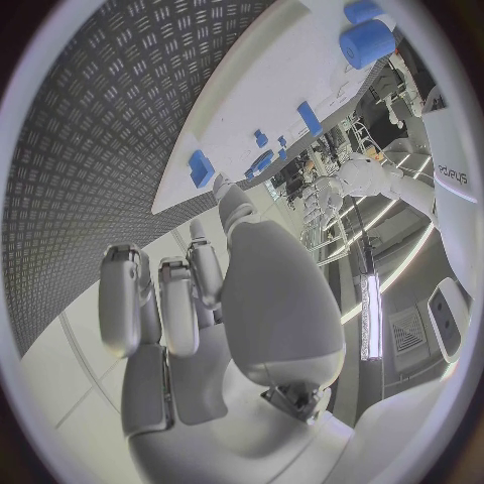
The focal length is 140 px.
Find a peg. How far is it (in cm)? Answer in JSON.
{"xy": [202, 166], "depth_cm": 12.2}
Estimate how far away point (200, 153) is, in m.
0.123
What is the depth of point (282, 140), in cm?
24.1
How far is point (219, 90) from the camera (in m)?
0.070
